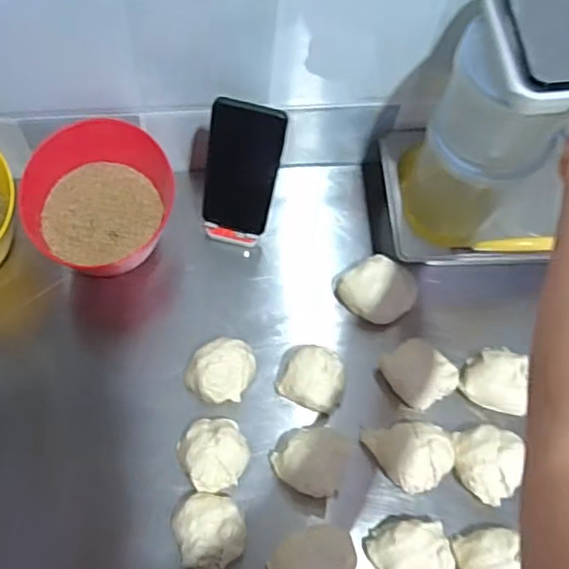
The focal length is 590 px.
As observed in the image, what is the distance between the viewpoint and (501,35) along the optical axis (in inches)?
20.56

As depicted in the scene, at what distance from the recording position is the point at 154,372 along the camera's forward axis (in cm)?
83.4

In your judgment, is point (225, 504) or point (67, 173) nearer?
point (225, 504)

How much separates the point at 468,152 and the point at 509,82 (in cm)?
11.7

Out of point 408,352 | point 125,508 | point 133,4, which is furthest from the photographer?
point 125,508

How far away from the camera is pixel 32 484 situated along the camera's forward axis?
0.775 meters

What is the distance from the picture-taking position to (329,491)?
567mm

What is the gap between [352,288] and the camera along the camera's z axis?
2.193 ft

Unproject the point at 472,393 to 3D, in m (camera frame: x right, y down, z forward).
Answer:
(0.187, 0.115, 0.634)

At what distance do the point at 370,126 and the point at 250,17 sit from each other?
21.0cm

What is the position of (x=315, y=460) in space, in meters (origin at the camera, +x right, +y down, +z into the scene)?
(0.027, 0.171, 0.566)

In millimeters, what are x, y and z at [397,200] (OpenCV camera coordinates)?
(117, -89, 683)

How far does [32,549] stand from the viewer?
0.758m

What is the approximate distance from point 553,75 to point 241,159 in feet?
0.937

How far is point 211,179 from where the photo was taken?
0.649 meters

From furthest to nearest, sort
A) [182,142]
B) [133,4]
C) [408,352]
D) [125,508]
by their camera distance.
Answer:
[125,508] > [182,142] > [408,352] > [133,4]

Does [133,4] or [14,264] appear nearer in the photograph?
[133,4]

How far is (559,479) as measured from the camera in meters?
0.297

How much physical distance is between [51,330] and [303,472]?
0.398 meters

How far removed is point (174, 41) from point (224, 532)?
46.6cm

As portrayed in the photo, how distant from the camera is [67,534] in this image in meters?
0.793

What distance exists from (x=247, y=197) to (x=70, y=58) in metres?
0.234

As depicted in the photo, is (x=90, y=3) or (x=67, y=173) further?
(x=67, y=173)
